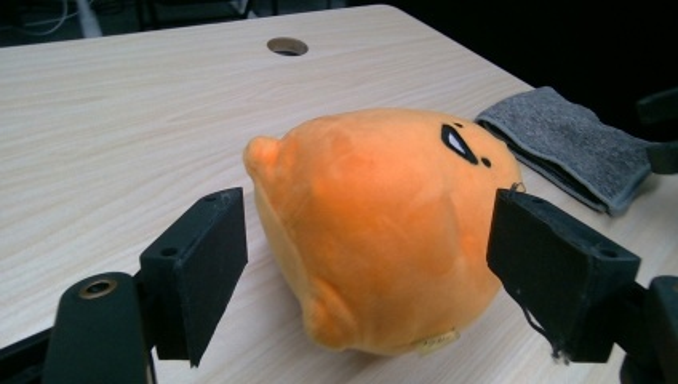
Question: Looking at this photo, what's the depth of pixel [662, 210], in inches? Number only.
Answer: 12.5

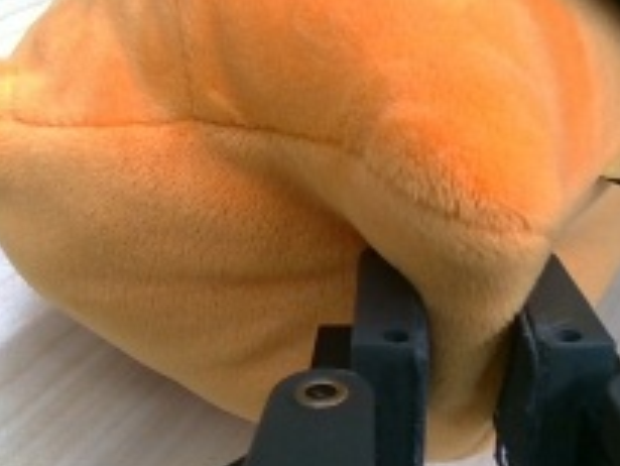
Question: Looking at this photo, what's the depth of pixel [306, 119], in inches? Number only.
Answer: 3.3

